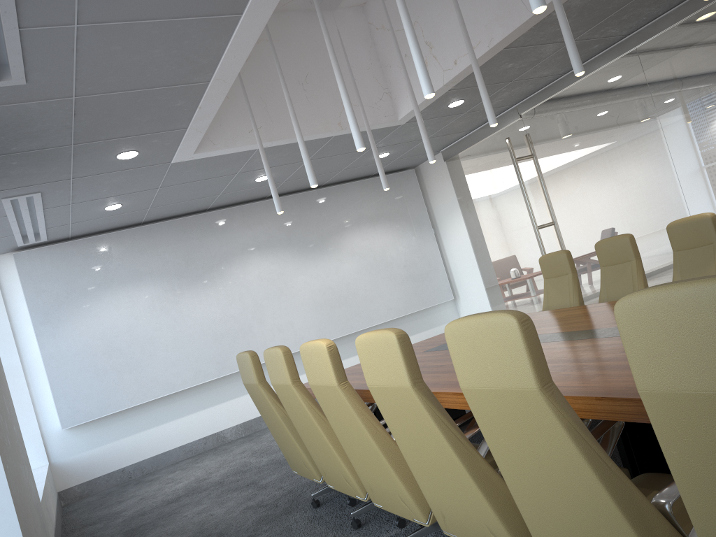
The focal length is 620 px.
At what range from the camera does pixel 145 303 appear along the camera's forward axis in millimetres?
8951

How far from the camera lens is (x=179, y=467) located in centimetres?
854

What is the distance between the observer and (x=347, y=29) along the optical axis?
760 centimetres

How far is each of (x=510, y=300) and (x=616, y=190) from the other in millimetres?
2834

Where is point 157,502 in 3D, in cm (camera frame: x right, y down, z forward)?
(-224, 261, 692)

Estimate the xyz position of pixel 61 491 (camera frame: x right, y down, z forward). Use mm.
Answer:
(-3972, 2989, 8297)

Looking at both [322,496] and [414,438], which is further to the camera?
[322,496]

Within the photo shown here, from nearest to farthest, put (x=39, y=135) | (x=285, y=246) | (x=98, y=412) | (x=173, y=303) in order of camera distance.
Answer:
(x=39, y=135)
(x=98, y=412)
(x=173, y=303)
(x=285, y=246)

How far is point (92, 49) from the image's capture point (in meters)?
3.82

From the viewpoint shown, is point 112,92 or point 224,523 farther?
point 224,523

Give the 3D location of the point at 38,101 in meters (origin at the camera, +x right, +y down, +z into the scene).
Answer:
(-2.21, -1.16, 4.29)

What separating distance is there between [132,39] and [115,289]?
5.64 meters

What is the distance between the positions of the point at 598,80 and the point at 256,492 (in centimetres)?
617

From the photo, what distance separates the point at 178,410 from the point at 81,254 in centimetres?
264

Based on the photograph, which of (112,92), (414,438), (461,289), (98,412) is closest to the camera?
(414,438)

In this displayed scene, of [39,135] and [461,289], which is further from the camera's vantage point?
[461,289]

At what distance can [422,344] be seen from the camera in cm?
635

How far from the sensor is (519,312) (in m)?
1.99

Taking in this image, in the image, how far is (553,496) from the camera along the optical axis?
2.17 m

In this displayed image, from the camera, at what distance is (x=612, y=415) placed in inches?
99.7

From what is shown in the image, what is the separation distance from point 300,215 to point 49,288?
3870 mm

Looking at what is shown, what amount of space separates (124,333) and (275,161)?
332 centimetres

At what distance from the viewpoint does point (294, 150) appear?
769 cm
